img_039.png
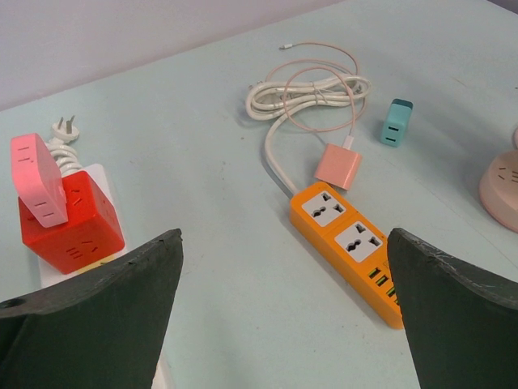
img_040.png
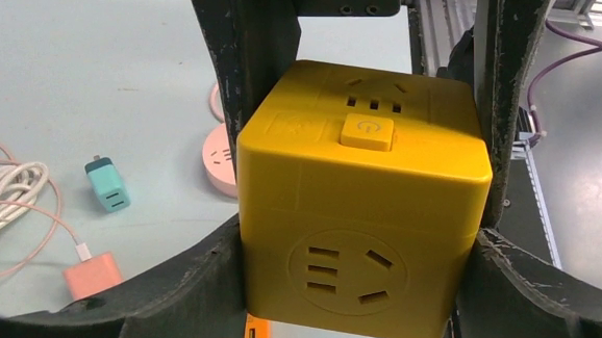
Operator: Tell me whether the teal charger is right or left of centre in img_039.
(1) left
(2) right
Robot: (2)
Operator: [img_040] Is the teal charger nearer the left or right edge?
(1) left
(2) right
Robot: (1)
